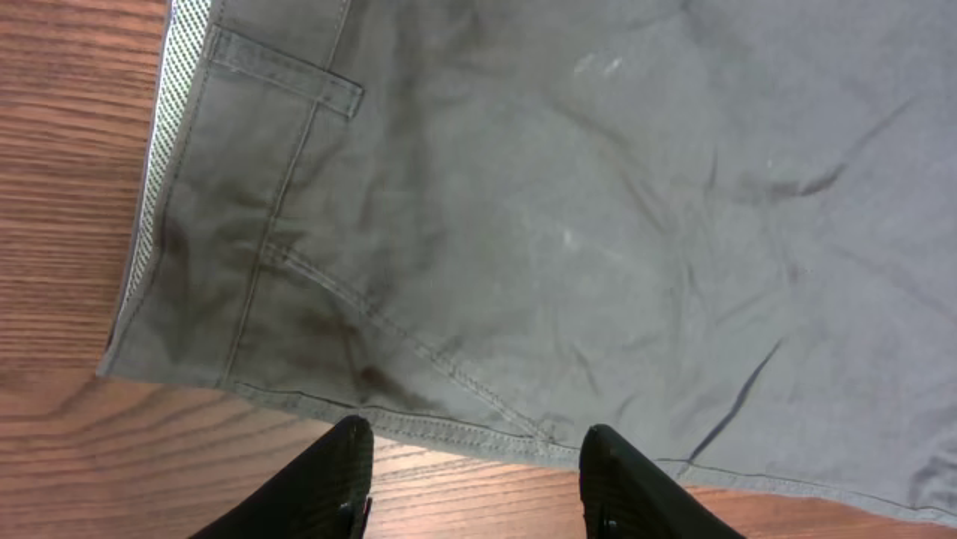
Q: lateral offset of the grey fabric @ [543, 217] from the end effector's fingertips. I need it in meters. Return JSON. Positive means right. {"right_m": 0.028}
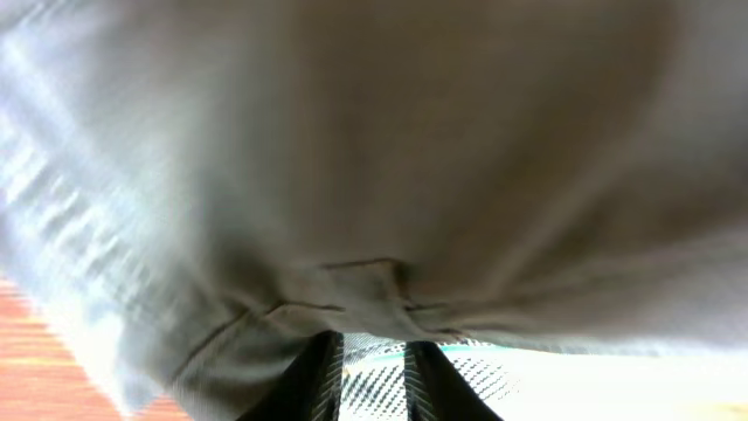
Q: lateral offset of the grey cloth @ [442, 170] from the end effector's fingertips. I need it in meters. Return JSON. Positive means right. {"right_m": 0.013}
